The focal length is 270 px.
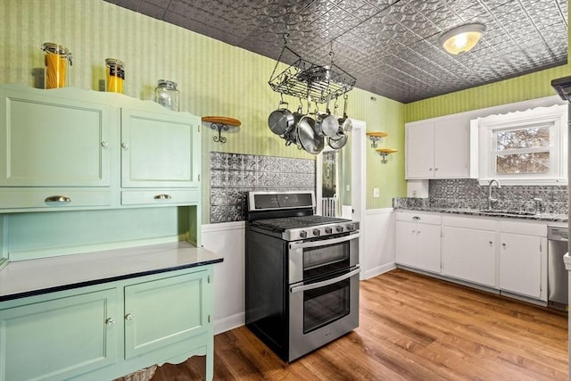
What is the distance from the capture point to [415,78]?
329 centimetres

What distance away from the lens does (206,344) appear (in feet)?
5.73

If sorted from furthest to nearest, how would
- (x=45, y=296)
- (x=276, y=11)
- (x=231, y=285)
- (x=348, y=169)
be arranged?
(x=348, y=169) → (x=231, y=285) → (x=276, y=11) → (x=45, y=296)

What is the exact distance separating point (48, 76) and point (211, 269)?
57.9 inches

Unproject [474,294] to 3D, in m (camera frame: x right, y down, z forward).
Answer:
(2.21, 1.21, 3.20)

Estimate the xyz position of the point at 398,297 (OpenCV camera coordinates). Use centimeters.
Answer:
(129, 122, 311)

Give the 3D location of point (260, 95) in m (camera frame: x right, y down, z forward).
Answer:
(-0.25, -0.93, 2.67)

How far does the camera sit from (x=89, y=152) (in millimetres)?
1585

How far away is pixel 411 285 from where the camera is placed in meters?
3.45

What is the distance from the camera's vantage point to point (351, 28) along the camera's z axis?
219 centimetres

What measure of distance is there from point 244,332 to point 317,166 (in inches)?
72.1

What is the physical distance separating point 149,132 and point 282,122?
110 cm

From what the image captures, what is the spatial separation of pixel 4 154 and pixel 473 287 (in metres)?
4.44

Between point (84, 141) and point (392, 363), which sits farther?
point (392, 363)

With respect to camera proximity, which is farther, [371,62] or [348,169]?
[348,169]

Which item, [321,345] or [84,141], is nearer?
[84,141]

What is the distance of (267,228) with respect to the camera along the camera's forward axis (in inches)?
86.4

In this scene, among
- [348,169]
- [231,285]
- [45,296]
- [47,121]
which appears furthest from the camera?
[348,169]

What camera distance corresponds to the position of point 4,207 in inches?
53.9

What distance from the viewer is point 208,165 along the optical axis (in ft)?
7.67

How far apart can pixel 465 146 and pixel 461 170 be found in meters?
0.32

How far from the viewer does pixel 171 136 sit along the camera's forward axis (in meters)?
1.87

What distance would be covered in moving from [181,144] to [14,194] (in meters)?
0.90
